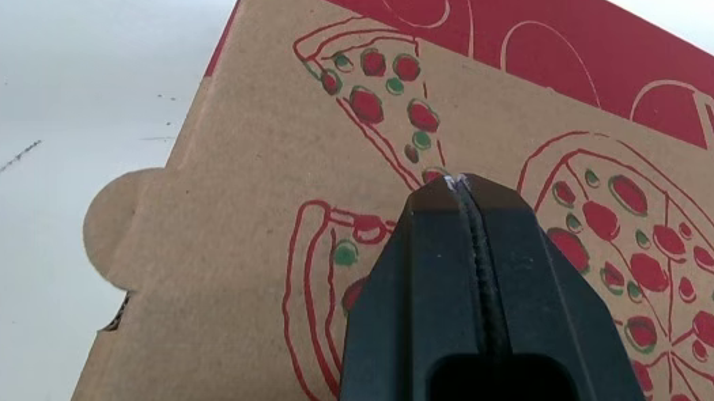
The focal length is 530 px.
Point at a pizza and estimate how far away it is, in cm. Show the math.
Location: (365, 64)
Endpoints: (334, 23), (441, 146)
Apparent size = sqrt((441 - 334)^2 + (146 - 23)^2) = 163 px
Actual size: about 3.6 cm
Distance = focal length * actual size / apparent size = 530 * 3.6 / 163 = 11.7 cm
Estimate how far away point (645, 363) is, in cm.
10.8
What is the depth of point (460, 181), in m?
0.10
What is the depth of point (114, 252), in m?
0.08
